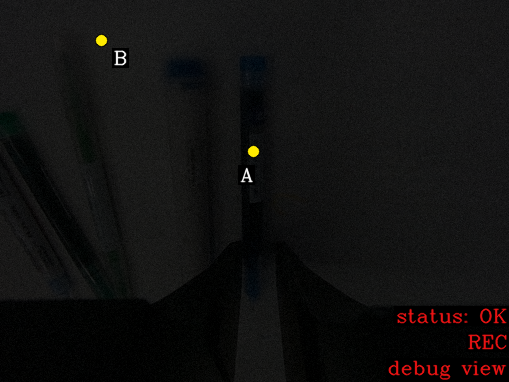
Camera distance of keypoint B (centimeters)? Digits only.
12.5
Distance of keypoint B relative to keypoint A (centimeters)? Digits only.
7.6
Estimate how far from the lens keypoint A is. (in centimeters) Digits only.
12.6
